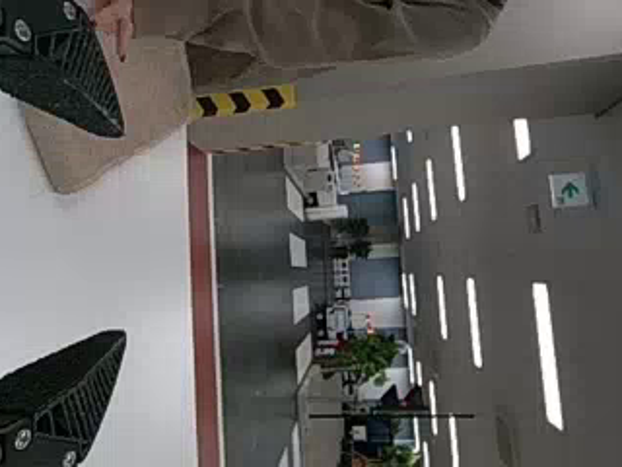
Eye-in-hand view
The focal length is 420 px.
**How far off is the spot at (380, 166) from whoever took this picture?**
406.6 in

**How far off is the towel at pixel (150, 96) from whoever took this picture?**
23.4 in

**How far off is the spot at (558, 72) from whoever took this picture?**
86.5 in

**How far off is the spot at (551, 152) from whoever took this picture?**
137.9 in

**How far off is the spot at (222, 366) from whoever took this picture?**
129.2 in

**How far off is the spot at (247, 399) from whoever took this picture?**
152.9 in

